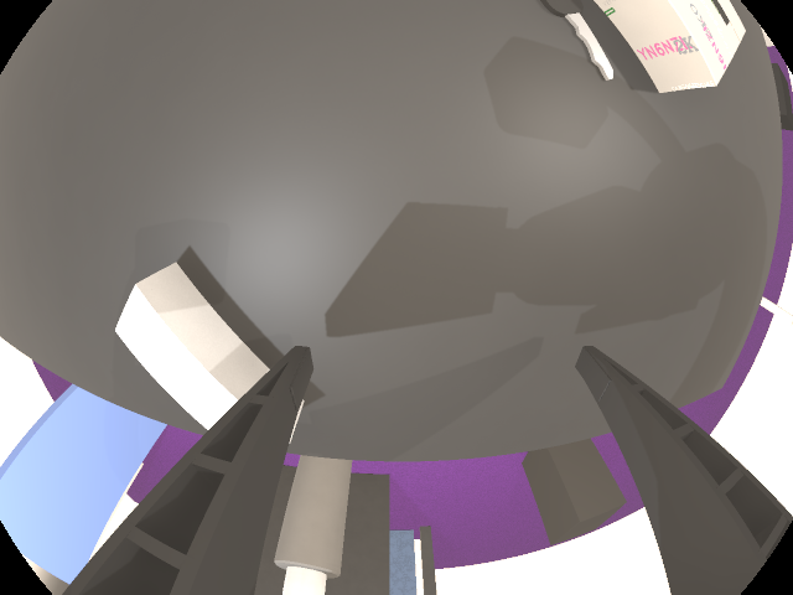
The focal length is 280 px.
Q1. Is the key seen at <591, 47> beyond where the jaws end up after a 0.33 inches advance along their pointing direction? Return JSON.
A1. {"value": true}

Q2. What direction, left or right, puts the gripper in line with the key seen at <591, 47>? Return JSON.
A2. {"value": "right"}

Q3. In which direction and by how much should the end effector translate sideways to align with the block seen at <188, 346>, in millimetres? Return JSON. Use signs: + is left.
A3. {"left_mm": 95}

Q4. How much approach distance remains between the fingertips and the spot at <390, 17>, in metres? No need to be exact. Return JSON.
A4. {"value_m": 0.02}

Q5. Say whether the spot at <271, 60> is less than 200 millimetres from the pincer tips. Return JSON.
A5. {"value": true}

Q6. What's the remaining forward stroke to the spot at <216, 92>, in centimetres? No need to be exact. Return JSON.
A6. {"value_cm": 2}

